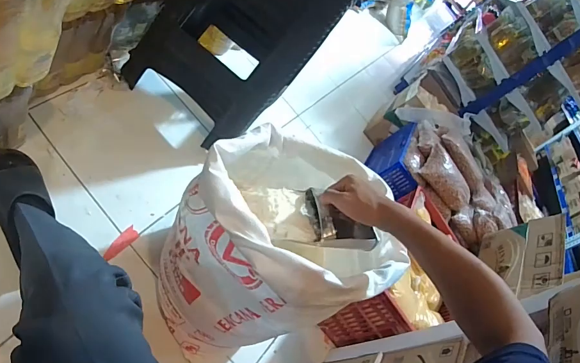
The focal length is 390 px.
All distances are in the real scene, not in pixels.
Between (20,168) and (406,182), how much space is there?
41.66 inches

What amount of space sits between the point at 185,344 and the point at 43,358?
541mm

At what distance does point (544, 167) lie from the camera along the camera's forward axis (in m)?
2.77

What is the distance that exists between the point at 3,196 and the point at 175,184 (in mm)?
412

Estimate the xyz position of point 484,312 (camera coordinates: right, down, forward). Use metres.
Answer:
(0.230, 0.138, 0.393)

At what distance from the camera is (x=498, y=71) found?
1.71 m

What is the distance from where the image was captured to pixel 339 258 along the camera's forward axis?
0.76 m

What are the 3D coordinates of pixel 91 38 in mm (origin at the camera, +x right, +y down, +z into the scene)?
(-434, -342, 777)

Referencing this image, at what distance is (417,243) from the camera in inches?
18.75

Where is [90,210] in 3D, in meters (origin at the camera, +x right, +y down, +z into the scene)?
(-0.410, 0.054, 0.739)

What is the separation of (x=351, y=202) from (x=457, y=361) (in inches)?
16.21

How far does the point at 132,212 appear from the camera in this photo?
810 mm

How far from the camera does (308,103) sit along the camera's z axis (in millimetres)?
1455

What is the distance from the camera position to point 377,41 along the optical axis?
92.65 inches

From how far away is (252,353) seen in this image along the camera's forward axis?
2.763 ft

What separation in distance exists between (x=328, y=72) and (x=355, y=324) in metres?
1.10

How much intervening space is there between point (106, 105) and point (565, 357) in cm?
106.7

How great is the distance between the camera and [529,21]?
5.074 ft
